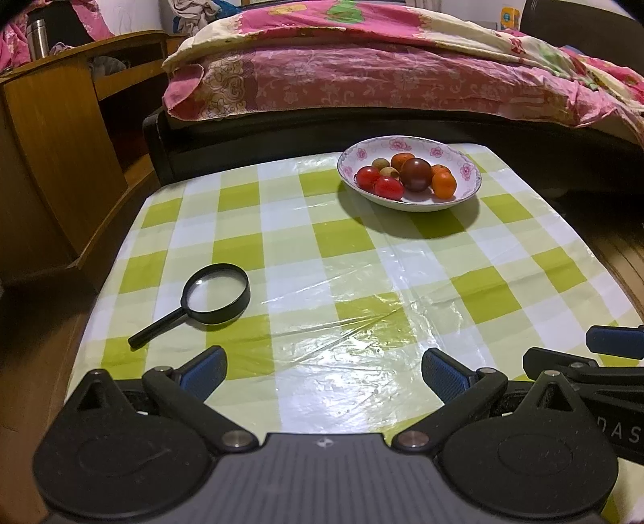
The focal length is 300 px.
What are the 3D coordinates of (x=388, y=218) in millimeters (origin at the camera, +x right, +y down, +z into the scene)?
(74, -68, 330)

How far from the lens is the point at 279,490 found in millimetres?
41

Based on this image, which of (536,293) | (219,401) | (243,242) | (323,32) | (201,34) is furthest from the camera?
(201,34)

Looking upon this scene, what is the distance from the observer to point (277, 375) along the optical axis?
211 millimetres

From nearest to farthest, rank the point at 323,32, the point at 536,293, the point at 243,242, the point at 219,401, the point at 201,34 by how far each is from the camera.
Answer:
the point at 219,401 < the point at 536,293 < the point at 243,242 < the point at 323,32 < the point at 201,34

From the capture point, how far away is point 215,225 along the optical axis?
1.109ft

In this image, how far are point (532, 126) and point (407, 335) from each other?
52.8 centimetres

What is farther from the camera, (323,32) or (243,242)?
(323,32)

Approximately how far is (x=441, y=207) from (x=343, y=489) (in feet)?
1.002

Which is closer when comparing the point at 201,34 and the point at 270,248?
the point at 270,248

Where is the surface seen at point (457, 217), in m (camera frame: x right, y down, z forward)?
(0.158, -0.073, 0.324)

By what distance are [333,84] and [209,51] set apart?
20.8cm

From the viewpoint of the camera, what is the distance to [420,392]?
195 mm

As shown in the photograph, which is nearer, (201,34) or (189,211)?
(189,211)

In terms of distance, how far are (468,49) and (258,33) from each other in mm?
357

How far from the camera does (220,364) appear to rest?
5.28 inches

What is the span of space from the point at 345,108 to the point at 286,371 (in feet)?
1.262

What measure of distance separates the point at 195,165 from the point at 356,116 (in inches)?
10.25

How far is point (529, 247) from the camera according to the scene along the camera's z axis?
28.0 centimetres

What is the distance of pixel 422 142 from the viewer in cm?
39.6

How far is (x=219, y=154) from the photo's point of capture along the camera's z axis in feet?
1.345

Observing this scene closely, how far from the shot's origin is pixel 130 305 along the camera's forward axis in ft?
0.847

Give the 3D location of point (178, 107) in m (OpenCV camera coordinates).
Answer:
(-0.214, -0.252, 0.352)
